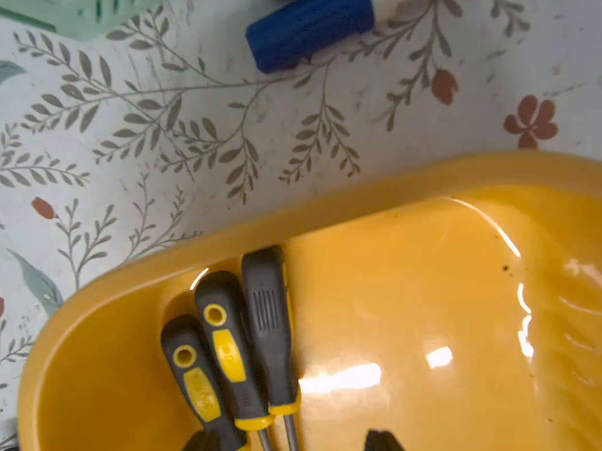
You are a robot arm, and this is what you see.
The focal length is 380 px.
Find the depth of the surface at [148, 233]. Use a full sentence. The image puts the surface at [148, 233] at a depth of 15.2 cm.
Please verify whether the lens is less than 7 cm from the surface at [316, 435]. no
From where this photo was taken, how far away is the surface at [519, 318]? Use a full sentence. The camera depth at the surface at [519, 318] is 14.4 cm.
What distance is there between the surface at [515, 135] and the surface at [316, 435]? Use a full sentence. A string stretched from the surface at [515, 135] to the surface at [316, 435] would measure 13.5 cm.
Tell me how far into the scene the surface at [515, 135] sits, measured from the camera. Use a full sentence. The estimated depth of the surface at [515, 135] from the camera is 13.1 cm.
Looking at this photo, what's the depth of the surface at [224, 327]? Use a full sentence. The distance from the camera to the surface at [224, 327] is 13.7 cm.
